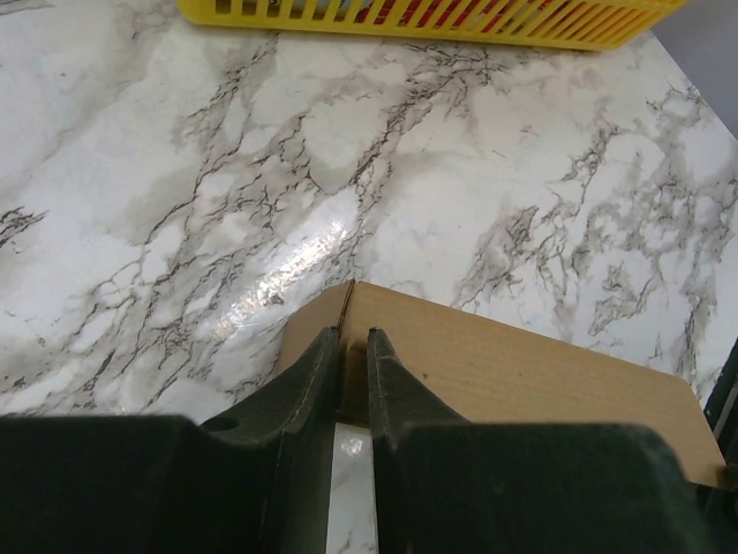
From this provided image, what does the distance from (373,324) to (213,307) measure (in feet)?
0.366

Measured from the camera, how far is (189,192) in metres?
0.242

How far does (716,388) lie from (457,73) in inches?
12.85

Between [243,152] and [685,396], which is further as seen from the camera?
[243,152]

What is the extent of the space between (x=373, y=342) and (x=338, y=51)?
0.815 ft

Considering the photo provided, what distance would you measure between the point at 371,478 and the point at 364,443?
18 millimetres

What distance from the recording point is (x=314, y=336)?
0.599 ft

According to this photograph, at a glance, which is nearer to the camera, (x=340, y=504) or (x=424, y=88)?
(x=340, y=504)

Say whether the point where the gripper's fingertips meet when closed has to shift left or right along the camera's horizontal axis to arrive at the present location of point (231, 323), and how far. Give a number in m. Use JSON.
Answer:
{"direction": "left", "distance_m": 0.066}

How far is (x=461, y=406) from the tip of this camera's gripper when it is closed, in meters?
0.044

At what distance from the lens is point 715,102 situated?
48.1 cm

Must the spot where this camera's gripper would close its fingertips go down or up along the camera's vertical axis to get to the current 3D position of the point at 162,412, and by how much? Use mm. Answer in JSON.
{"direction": "down", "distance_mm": 42}

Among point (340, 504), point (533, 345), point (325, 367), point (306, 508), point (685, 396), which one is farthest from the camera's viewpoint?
point (340, 504)

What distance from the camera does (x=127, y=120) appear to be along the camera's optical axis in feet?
0.785

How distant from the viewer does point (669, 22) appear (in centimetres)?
48.7

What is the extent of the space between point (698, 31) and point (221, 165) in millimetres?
529

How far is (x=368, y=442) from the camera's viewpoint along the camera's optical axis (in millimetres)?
244

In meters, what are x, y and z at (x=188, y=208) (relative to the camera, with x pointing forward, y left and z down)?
(0.240, 0.098, -0.040)

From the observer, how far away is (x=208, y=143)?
25.3 centimetres

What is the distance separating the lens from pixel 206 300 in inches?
9.10

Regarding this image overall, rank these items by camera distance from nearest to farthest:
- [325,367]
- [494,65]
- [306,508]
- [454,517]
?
[454,517]
[306,508]
[325,367]
[494,65]

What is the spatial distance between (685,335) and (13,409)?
443mm

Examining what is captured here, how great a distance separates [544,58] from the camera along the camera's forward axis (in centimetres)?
38.8

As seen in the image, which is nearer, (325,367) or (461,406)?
(325,367)

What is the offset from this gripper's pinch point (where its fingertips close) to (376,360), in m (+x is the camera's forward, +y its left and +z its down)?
(-0.036, -0.007, 0.001)

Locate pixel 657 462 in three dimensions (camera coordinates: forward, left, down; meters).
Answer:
(0.032, -0.020, 0.013)

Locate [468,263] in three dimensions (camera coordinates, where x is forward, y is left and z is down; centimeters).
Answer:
(30.0, -6.4, -1.2)
